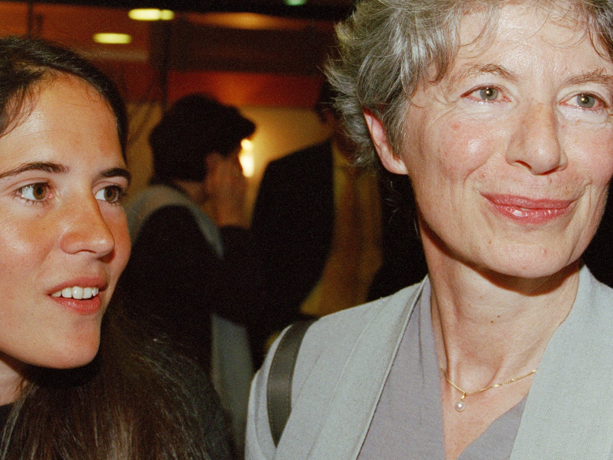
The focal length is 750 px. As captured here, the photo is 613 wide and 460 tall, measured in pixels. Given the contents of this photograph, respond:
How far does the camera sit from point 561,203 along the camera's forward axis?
1.31m

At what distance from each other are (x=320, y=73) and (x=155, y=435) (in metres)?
3.47

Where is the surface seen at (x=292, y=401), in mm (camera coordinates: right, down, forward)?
(-32, 381, 1659)

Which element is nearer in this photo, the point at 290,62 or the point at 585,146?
the point at 585,146

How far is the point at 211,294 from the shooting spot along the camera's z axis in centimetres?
293

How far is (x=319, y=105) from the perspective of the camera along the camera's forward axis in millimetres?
3566

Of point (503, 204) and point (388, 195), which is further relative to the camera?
point (388, 195)

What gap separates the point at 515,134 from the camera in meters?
1.30

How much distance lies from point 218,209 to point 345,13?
175 cm

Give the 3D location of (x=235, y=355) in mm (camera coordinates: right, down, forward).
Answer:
(-307, 543, 3216)

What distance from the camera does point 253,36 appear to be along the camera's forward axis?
15.0 ft

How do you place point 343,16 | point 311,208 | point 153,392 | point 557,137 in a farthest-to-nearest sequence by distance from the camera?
point 343,16 > point 311,208 > point 153,392 > point 557,137

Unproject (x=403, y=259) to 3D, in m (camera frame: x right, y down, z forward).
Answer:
(0.34, 0.10, 2.63)

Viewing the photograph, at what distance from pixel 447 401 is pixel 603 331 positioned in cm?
32

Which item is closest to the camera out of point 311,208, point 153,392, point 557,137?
point 557,137

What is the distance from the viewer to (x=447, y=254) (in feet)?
4.99

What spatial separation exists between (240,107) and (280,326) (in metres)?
1.72

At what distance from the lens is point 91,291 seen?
1457 millimetres

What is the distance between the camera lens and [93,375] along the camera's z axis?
1643mm

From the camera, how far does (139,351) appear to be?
1753mm

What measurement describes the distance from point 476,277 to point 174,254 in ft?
5.28

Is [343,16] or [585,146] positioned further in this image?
[343,16]

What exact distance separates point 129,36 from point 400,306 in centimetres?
310
